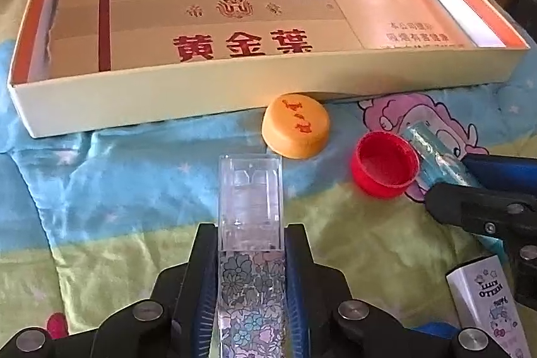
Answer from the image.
- Is the orange cap at (295, 124) small enough across to fit a 5.9 centimetres opening?
a. No b. Yes
- b. Yes
- Depth to the red cap at (385, 163), please.
a. 32.7 centimetres b. 16.0 centimetres
- b. 16.0 centimetres
- Which is the more faraway one, the shallow cardboard tray at (262, 93) or the white Hello Kitty tube at (492, 309)?
a. the white Hello Kitty tube b. the shallow cardboard tray
- b. the shallow cardboard tray
